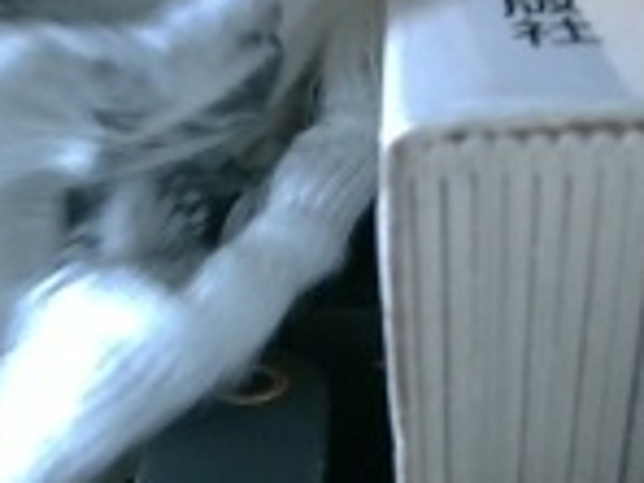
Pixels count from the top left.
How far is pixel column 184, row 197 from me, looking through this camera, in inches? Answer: Estimated at 3.7 in.
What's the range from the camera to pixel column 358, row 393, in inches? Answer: Looks like 3.4 in.
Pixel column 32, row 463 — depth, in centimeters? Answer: Somewhere near 8.4 cm.
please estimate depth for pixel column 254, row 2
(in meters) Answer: I'd estimate 0.089 m.
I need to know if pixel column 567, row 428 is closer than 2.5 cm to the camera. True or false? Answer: False.
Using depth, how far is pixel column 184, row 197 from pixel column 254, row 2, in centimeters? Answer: Looks like 2.0 cm.
